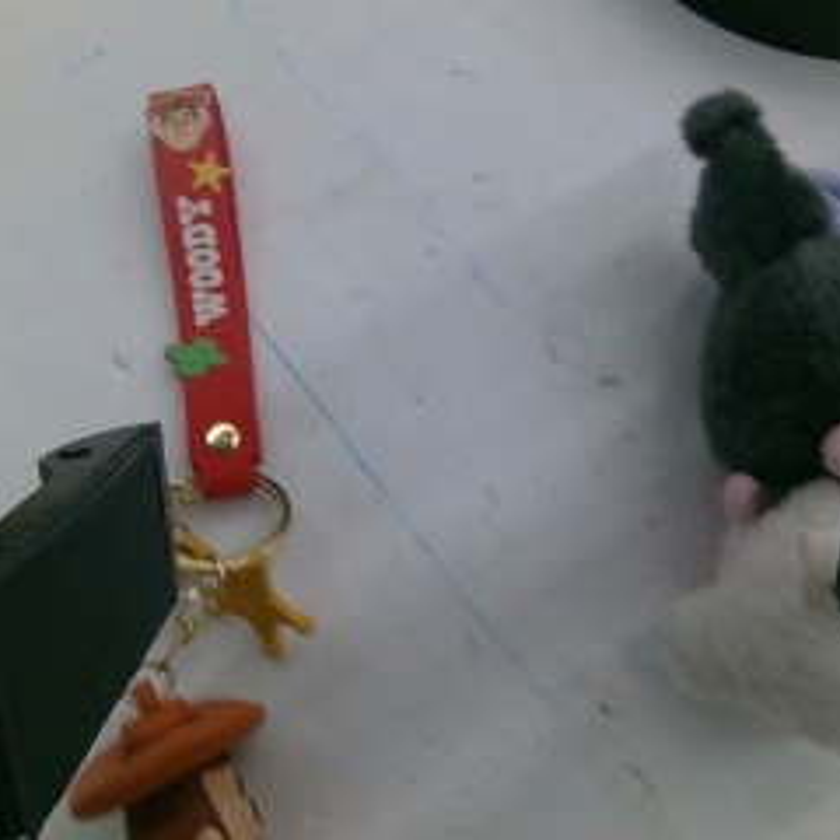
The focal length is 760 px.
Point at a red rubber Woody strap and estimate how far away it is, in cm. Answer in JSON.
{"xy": [211, 365], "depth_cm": 18.1}
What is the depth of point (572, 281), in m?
0.20
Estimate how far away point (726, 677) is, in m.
0.14
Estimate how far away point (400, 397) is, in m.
0.19
